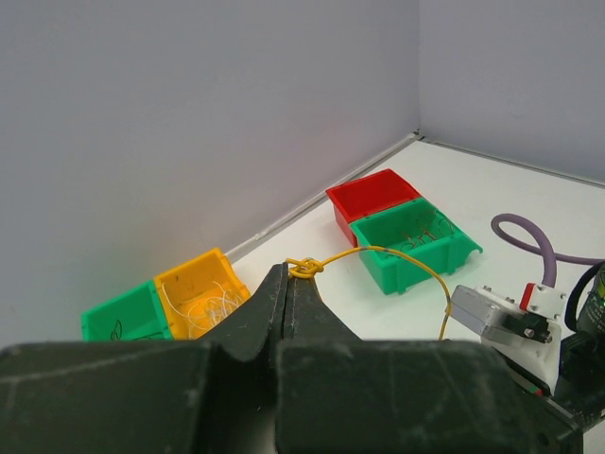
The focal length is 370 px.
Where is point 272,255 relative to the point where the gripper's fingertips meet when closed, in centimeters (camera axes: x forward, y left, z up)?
(57.3, 5.7, -3.0)

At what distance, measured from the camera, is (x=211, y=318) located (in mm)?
596

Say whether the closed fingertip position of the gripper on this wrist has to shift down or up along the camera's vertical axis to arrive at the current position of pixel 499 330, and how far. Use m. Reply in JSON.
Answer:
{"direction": "down", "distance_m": 0.049}

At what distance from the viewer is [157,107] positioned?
569 millimetres

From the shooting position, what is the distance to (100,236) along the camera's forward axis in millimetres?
591

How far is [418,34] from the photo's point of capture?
0.88m

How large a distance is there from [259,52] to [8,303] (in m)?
0.56

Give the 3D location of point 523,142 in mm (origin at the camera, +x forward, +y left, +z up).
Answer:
(821, -488, 201)

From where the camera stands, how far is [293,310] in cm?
9.6

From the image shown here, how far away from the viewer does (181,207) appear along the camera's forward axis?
66.3cm

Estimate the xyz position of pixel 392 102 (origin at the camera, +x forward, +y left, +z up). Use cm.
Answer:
(91.5, -21.7, 32.1)

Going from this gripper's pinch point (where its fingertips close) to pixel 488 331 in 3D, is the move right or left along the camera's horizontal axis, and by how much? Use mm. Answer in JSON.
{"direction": "right", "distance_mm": 127}

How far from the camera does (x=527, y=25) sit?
699 millimetres

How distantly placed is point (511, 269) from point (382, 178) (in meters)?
0.29

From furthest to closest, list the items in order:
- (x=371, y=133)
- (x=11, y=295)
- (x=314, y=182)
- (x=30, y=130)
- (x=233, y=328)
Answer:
(x=371, y=133), (x=314, y=182), (x=11, y=295), (x=30, y=130), (x=233, y=328)

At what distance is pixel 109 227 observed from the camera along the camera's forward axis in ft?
1.95

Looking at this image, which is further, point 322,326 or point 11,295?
point 11,295

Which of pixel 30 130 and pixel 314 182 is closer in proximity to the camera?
pixel 30 130

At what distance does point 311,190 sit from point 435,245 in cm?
37.3

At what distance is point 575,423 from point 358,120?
29.43 inches

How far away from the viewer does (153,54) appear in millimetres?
537

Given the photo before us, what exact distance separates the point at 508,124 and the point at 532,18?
213mm

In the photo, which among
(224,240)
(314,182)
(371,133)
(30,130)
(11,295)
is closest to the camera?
(30,130)

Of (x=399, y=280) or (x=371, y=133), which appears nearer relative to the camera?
(x=399, y=280)

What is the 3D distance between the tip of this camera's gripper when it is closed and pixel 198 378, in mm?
114

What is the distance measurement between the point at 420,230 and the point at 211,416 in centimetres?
66.4

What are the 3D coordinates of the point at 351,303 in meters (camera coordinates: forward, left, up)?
(0.596, -0.074, -0.114)
